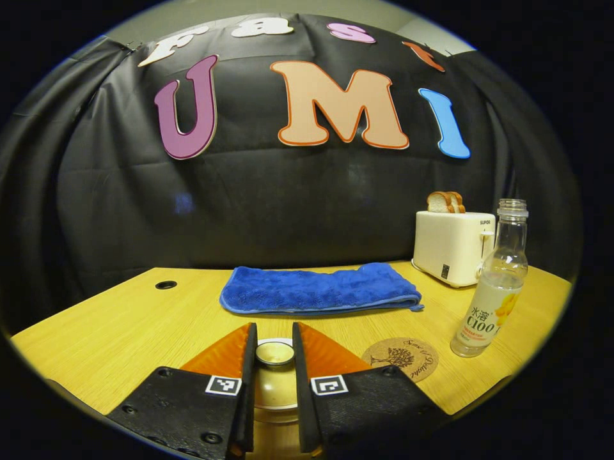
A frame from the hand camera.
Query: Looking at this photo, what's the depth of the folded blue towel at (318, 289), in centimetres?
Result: 31 cm
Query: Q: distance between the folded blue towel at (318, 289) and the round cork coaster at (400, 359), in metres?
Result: 0.18 m
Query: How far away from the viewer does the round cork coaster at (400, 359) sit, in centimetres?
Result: 16 cm
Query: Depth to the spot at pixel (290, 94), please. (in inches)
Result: 16 in
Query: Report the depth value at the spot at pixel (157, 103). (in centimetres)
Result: 37 cm
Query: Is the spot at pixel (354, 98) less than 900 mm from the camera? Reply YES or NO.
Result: YES
